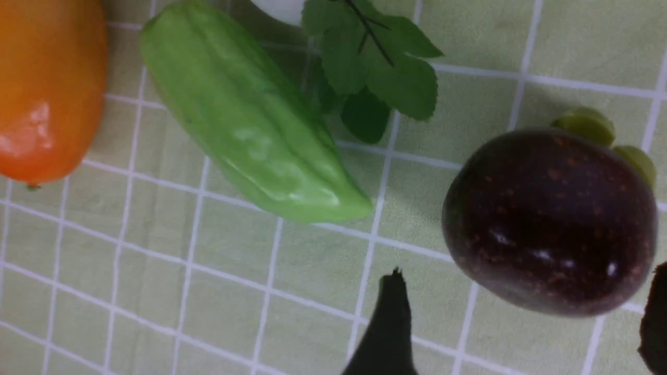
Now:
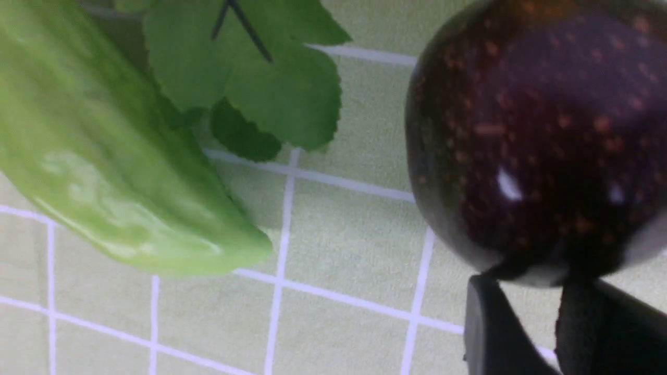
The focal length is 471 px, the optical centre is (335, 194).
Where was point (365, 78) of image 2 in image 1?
[447, 84]
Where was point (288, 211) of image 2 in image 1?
[383, 183]
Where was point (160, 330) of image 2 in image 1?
[275, 276]
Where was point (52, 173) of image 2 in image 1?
[240, 140]
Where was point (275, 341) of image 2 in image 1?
[367, 286]
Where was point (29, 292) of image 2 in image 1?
[175, 247]
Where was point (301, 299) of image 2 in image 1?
[390, 252]
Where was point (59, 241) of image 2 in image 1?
[203, 206]
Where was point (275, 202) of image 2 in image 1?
[373, 176]
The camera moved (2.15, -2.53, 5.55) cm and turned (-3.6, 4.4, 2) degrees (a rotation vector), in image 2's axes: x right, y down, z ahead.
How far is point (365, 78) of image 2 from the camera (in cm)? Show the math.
Same point in image 1: (447, 84)
Lens distortion: small
Corrected for the turn = (447, 84) rotated by (3.6, -4.4, -2) degrees = (407, 51)
Disparity in x = 407 − 365 = 42 px
Pixels from centre = 407 − 335 = 72 px
Depth = (focal length × move right − pixels from centre × move ahead) / disparity = (471 × 2.15 − 72 × 5.55) / 42 = (1012.65 − 399.6) / 42 = 613.05 / 42 = 14.6 cm
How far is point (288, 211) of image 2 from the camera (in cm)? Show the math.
Same point in image 1: (383, 183)
Lens distortion: small
Corrected for the turn = (383, 183) rotated by (3.6, -4.4, -2) degrees = (346, 152)
Disparity in y = 152 − 211 = -59 px
Pixels from centre = 152 − 194 = -42 px
Depth = (focal length × move down − pixels from centre × move ahead) / disparity = (471 × (-2.53) − (-42) × 5.55) / (-59) = (-1191.63 − (-233.1)) / (-59) = -958.53 / (-59) = 16.2 cm
